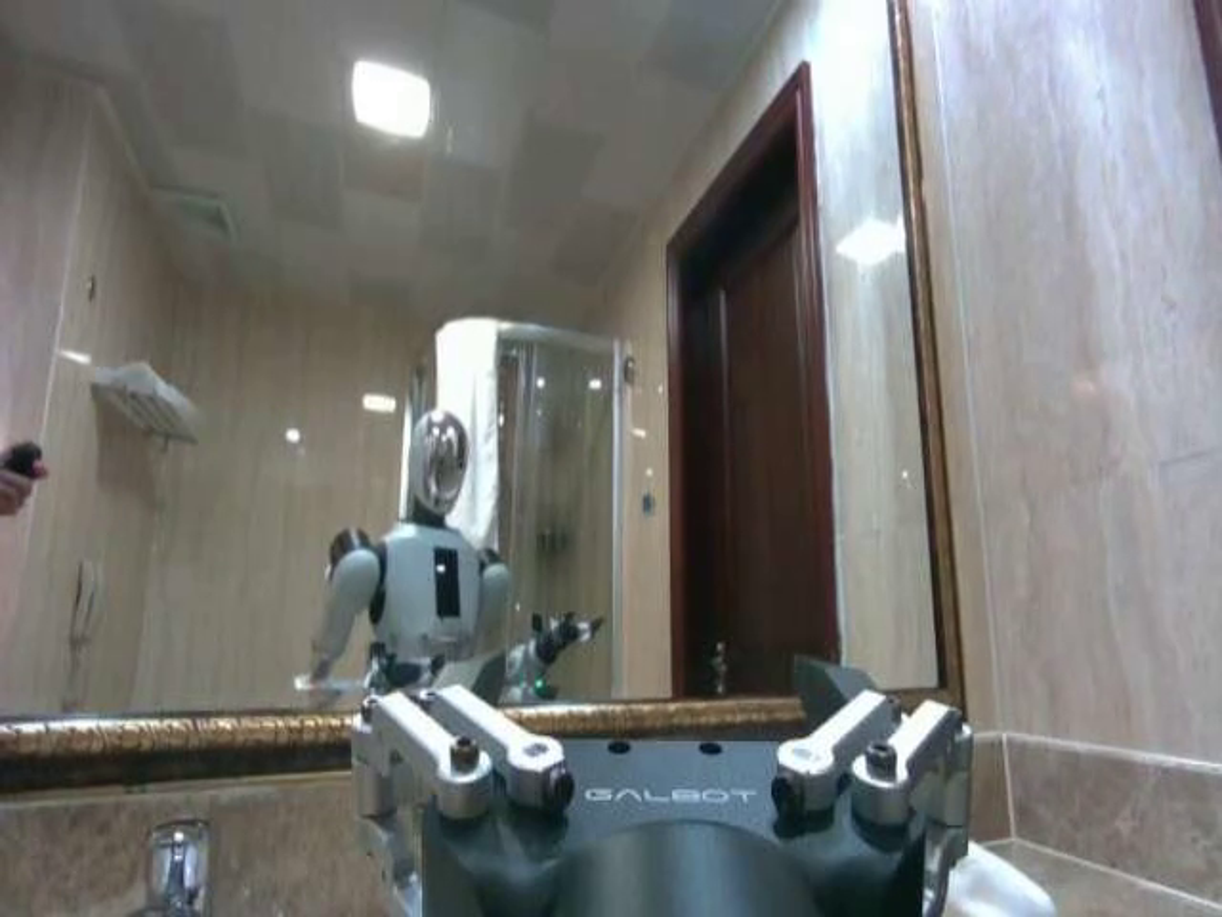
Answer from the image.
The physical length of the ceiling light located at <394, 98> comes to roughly 0.4 ft.
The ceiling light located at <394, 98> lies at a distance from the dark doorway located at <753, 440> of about 3.6 ft.
